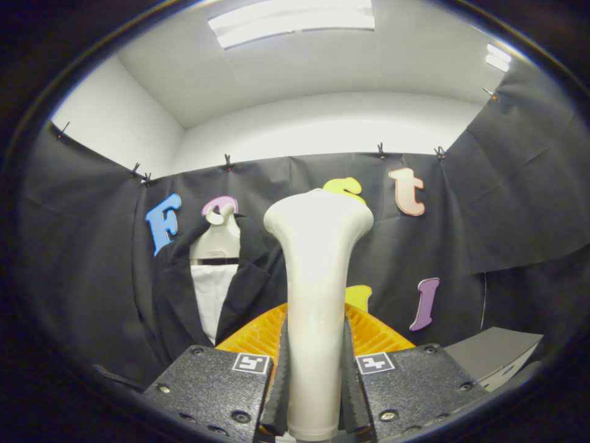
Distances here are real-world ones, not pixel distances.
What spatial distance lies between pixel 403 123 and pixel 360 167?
63.6 centimetres

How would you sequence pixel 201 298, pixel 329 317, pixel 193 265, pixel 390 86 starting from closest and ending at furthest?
1. pixel 329 317
2. pixel 201 298
3. pixel 193 265
4. pixel 390 86

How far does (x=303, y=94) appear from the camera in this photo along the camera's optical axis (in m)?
1.49

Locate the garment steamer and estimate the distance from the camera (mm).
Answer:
(316, 295), 113 mm

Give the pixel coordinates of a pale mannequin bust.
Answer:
(216, 240)

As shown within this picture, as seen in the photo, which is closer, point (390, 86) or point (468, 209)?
point (468, 209)

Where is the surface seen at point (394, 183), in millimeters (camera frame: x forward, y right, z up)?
(845, 467, 211)

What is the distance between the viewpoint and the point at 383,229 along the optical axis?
784 mm

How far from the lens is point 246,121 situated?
1526 millimetres

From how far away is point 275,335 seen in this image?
9.4 cm

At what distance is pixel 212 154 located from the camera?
146.7 centimetres

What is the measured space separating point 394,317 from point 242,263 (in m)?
0.70

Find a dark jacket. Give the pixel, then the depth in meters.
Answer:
[175,307], 0.320 meters

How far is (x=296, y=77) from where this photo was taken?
129.7 cm

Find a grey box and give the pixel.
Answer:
[493, 357]

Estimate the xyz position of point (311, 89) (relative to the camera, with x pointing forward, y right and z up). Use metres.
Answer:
(1.426, 0.101, 1.395)

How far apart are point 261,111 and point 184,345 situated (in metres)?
1.90

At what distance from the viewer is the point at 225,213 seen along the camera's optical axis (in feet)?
1.45

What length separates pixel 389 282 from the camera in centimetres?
70.5

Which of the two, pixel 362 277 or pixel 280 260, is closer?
pixel 280 260

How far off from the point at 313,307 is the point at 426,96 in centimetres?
205.3

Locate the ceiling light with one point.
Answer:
[291, 21]
